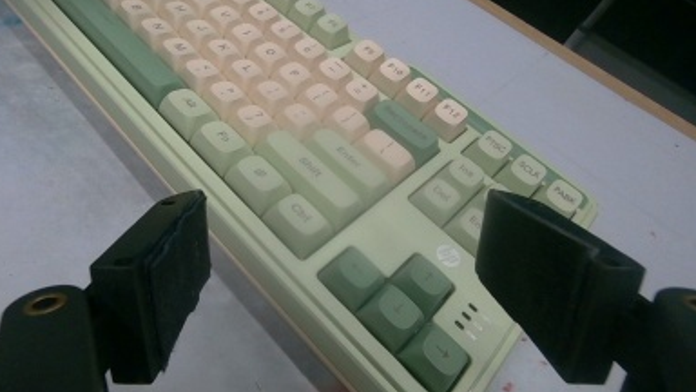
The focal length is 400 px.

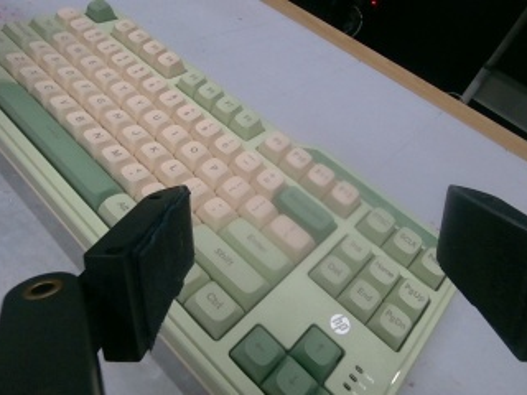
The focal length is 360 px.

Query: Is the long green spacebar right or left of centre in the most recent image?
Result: Left
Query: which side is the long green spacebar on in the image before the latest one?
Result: Left
